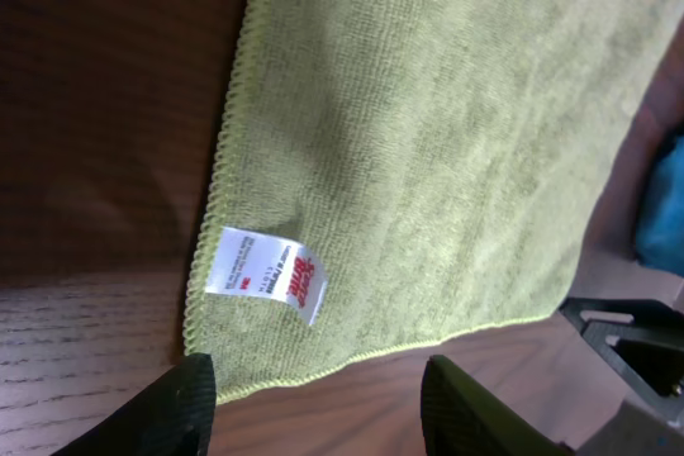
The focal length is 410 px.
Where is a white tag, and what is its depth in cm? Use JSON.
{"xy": [267, 267], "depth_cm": 13.1}
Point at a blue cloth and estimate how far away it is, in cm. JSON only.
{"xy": [675, 227], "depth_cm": 37.8}
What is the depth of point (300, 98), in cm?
12.0
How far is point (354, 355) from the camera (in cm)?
17.8
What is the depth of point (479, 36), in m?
0.159
